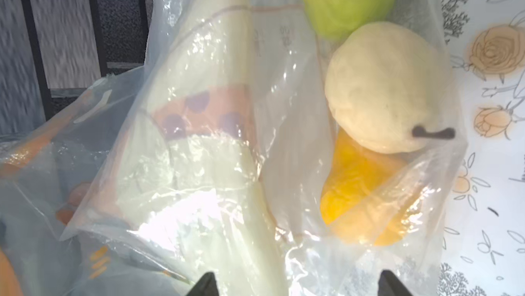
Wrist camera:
Which direction in the picture, left or right, would the pale pear at pixel x=384, y=90 travel if it were pushed directly toward the gripper?
Left
Is the strip of image to the left of the orange fruit at pixel x=357, y=197 narrower than the strip to its right?
No
For someone behind the camera facing the same way, is the orange fruit at pixel x=357, y=197 on their left-hand side?
No
